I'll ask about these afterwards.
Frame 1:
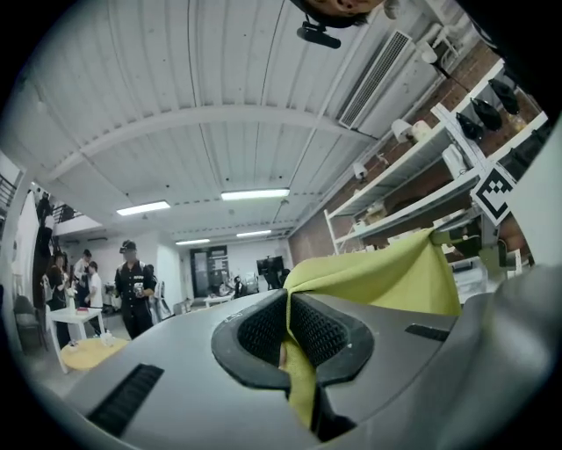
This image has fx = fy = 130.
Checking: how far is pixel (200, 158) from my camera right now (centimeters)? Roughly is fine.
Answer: 163 cm
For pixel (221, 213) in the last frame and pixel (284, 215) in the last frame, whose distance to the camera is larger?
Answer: pixel (284, 215) in the last frame
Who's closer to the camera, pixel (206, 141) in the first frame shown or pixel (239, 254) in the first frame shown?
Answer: pixel (206, 141) in the first frame shown
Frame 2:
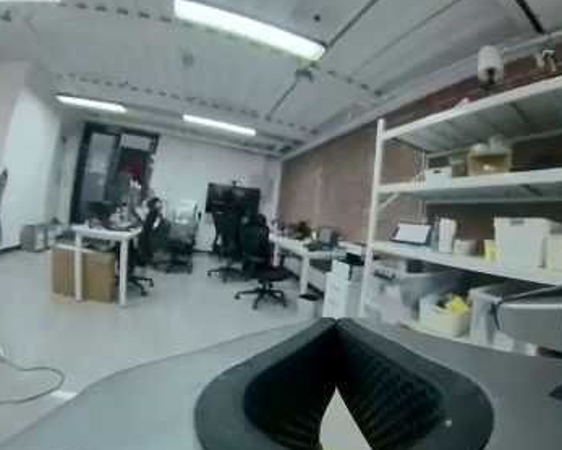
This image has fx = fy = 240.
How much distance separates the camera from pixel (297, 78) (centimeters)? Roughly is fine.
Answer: 208 cm
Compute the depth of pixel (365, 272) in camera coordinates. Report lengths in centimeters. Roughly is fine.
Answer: 172 cm
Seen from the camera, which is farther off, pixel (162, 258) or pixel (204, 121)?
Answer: pixel (162, 258)
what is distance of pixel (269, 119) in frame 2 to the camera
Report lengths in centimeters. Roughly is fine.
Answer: 420 cm
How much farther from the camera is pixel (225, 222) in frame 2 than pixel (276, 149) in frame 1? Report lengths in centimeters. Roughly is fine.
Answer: 185 cm
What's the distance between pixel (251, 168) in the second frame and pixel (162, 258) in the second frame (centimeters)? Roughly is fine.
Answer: 250 cm
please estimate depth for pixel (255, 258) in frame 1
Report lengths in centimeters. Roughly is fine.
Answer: 509 cm
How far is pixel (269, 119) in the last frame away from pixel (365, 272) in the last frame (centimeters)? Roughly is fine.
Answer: 347 cm
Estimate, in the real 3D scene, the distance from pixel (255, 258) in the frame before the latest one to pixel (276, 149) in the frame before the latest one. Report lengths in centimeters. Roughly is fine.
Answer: 421 cm
